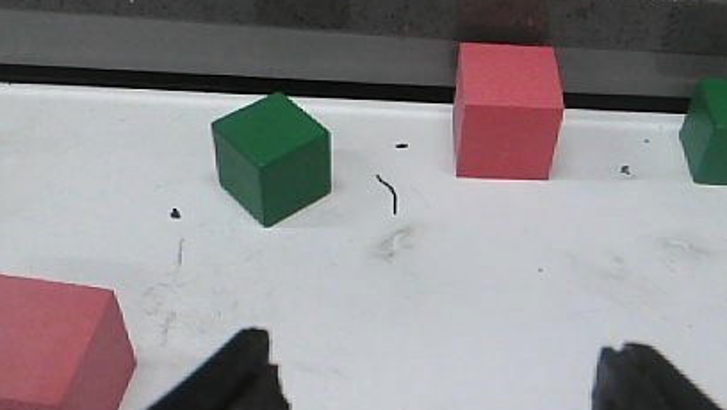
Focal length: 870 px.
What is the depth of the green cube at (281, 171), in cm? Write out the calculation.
Actual size ≈ 6.6 cm
Edges: (248, 106), (300, 209)
Size in pixels = √((300 - 248)² + (209 - 106)²) = 115 px
Distance from the camera = focal length · actual size / size in pixels = 870 · 6.6 / 115 = 49.9 cm
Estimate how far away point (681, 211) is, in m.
0.543
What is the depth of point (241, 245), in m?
0.492
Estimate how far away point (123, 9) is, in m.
0.539
